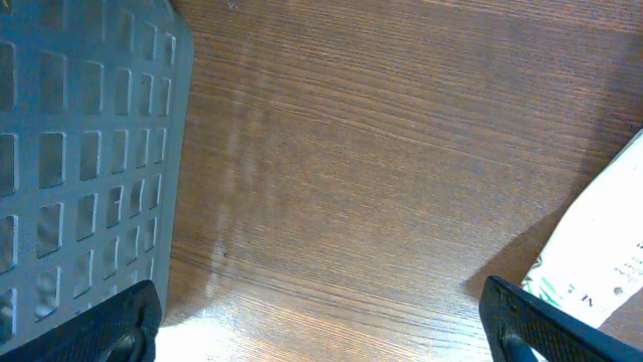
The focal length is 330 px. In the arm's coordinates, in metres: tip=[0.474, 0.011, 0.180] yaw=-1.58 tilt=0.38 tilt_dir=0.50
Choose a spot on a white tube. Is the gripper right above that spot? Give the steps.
White tube: pixel (584, 277)
Spot straight below the gripper: (364, 193)
Error right in the image ≈ 0.175 m
Error up in the image ≈ -0.060 m
Image right, in the arm's axes = (cos(yaw), sin(yaw)) = (cos(-1.58), sin(-1.58)) = (-0.009, -1.000)
Image up, in the arm's axes = (-sin(yaw), cos(yaw)) = (1.000, -0.009)
Move = error right × image right + error up × image up = 0.175 × (-0.009, -1.000) + (-0.060) × (1.000, -0.009) = (-0.062, -0.174) m
New position = tip + move = (0.474, 0.011) + (-0.062, -0.174) = (0.412, -0.163) m
Distance to move = √((-0.062)² + (-0.174)²) = 0.185 m
Lined up (within 0.02 m)? 0.185 ≥ 0.02, so no
